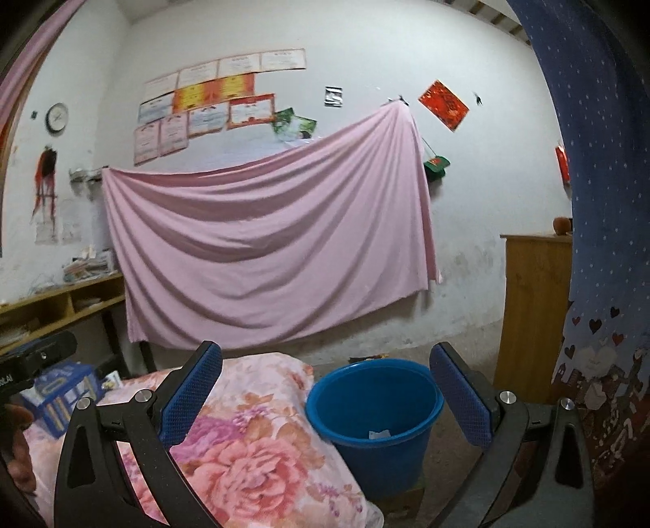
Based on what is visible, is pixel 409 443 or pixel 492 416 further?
pixel 409 443

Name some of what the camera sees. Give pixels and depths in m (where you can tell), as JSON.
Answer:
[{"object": "blue bucket", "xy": [373, 410], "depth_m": 0.538}, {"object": "dark blue curtain", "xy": [601, 202]}, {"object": "white scrap", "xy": [379, 435]}]

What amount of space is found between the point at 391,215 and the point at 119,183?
5.198 ft

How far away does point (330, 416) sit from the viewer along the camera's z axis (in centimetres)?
46.5

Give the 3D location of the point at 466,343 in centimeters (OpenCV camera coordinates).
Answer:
(90.3, 46.0, 133.5)

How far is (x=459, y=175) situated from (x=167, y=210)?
68.75 inches

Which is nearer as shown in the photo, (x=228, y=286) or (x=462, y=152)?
(x=228, y=286)

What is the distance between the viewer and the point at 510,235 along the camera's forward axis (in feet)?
2.064

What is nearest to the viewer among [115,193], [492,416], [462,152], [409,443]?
[492,416]

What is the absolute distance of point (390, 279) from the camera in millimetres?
1289

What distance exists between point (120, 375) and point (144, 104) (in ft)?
5.938

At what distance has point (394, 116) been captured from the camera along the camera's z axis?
121.0cm

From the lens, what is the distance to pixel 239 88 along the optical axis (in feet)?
3.737

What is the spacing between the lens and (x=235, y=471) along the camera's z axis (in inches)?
8.17

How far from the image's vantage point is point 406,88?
1.242 meters

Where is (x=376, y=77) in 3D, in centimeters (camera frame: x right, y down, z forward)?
(34.5, -123.0, 121.4)

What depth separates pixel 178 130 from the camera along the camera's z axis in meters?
1.128

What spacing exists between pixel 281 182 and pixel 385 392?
3.452 ft
